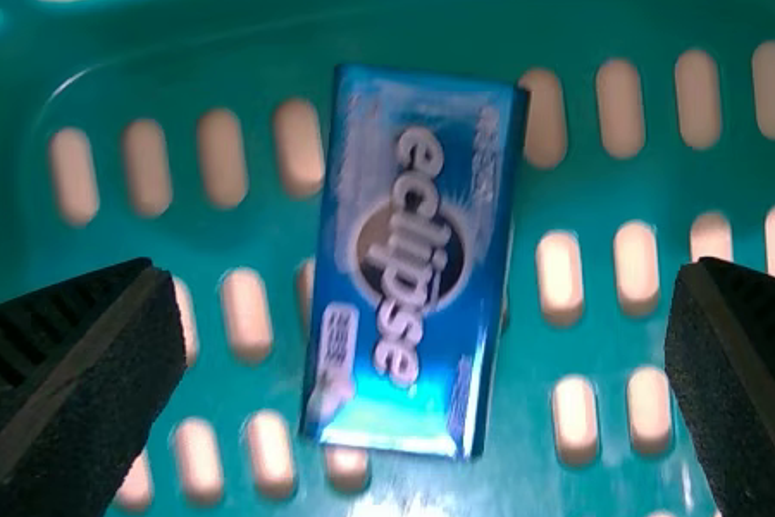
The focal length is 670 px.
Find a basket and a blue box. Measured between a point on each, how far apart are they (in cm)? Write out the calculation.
Basket: pixel (756, 14), depth ~ 15.2 cm
Blue box: pixel (424, 152), depth ~ 13.3 cm
Difference across the image ~ 8.2 cm
Depth difference = 15.2 - 13.3 = 1.9 cm
Distance = sqrt(difference across the image**2 + depth difference**2) = sqrt(8.2**2 + 1.9**2) = 8.4 cm
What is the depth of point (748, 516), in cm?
8.3
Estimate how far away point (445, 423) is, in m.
0.137
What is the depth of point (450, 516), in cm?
16.4
